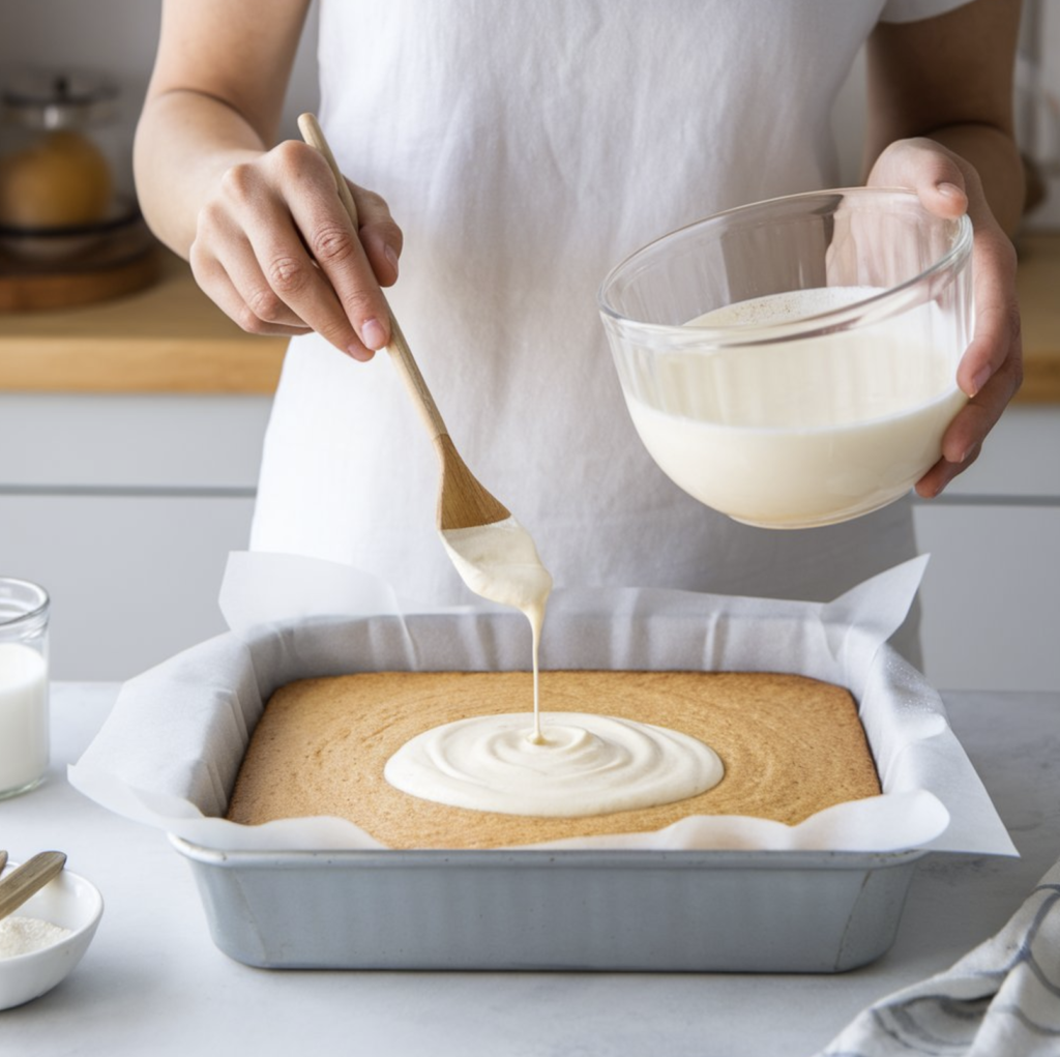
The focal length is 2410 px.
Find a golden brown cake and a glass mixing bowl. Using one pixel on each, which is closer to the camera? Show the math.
Golden brown cake: pixel (392, 708), depth ~ 118.8 cm
Glass mixing bowl: pixel (797, 350), depth ~ 96.8 cm
Compare the depths: 96.8 < 118.8
Closer to the camera: glass mixing bowl
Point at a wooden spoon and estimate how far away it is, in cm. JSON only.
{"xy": [453, 470], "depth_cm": 113.0}
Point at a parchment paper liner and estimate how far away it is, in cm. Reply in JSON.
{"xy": [584, 628], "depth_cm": 123.2}
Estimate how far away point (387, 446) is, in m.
1.279
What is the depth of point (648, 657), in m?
1.231
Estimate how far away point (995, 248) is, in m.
1.078
